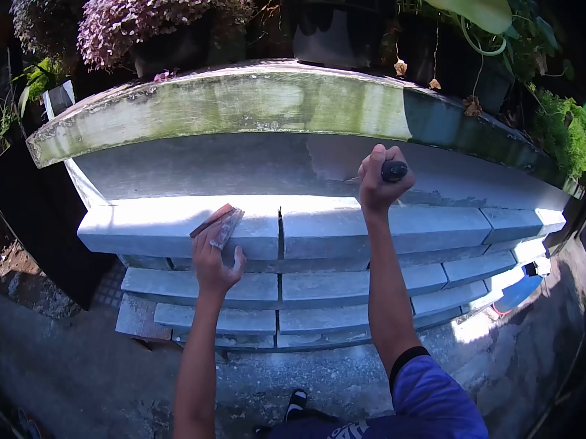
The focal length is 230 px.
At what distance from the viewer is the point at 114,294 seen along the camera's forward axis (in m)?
1.473

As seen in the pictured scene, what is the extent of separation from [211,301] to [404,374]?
34.7cm

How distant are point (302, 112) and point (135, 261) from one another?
676 millimetres

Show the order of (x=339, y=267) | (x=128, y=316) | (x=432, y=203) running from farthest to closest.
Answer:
1. (x=128, y=316)
2. (x=339, y=267)
3. (x=432, y=203)

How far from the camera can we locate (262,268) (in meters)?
0.644

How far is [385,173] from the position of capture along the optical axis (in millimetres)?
265

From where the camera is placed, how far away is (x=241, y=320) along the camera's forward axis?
78.1cm

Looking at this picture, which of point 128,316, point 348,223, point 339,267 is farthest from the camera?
point 128,316

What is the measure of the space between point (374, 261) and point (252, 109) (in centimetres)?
29.0

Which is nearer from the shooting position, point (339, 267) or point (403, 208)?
point (403, 208)

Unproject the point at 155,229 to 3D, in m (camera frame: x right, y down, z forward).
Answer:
(-0.281, 0.021, 0.399)

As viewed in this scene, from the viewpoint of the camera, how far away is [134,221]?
1.321ft

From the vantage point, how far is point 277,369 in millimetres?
1234

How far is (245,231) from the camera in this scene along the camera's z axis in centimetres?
41.2

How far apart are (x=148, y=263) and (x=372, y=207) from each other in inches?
25.72

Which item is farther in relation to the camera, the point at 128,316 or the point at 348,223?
the point at 128,316

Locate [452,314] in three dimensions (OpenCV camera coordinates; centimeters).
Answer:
(102.8, 59.7, 107.0)

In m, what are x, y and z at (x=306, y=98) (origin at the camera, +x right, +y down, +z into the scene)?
(0.017, -0.140, 0.233)

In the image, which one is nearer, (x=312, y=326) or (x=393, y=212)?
(x=393, y=212)

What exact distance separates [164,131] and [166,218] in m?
0.232

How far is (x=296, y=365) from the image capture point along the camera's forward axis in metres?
1.261

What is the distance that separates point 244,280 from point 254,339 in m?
0.520

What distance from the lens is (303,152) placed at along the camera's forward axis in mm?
389
